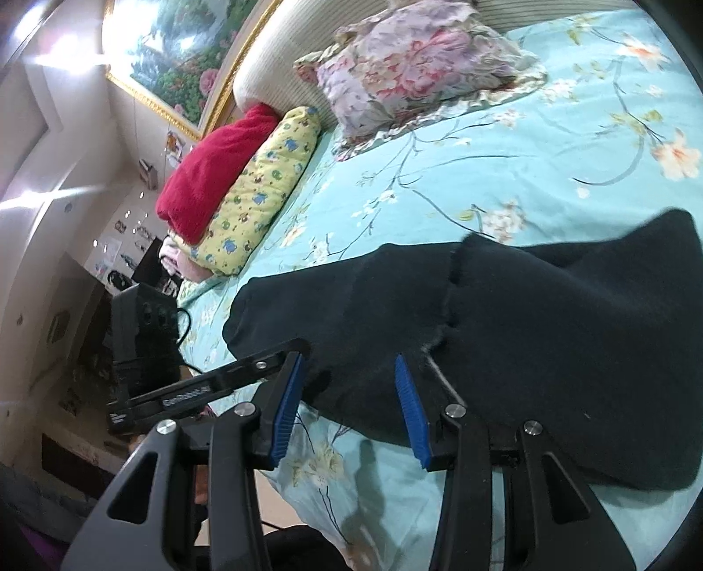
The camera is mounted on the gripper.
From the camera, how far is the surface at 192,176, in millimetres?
577 mm
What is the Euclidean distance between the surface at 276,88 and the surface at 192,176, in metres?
0.328 m
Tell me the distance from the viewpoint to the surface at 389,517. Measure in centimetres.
12.6 cm
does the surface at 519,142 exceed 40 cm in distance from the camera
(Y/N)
N
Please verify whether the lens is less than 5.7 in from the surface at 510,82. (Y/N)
N
